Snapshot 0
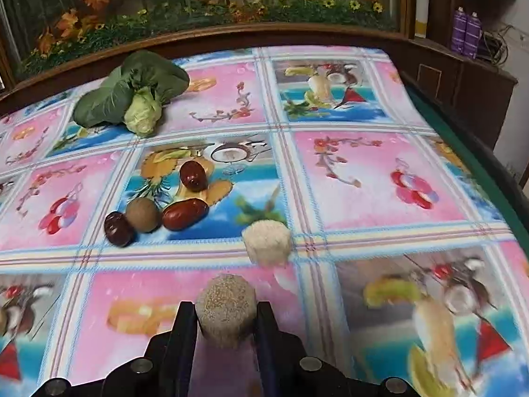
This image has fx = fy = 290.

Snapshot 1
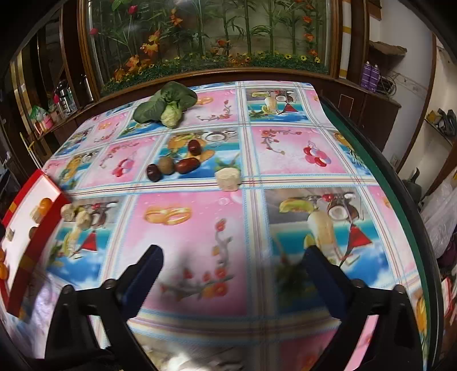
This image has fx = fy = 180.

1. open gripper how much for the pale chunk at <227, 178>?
Around 26 mm across.
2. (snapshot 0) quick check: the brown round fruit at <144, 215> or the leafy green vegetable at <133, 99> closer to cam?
The closer one is the brown round fruit.
